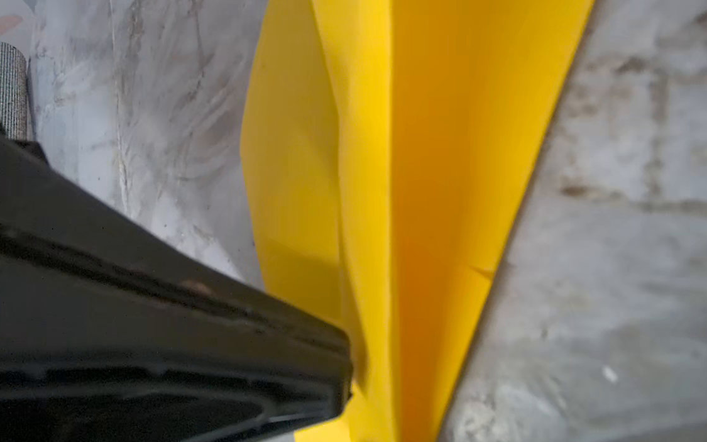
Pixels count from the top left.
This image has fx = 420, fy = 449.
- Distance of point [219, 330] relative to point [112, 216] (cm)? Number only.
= 2.7
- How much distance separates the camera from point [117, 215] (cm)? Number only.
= 7.4
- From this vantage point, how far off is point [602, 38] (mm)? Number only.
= 69
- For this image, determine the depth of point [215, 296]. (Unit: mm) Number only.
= 72
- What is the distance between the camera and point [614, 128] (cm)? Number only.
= 6.7
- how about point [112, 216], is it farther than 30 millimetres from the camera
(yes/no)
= Yes
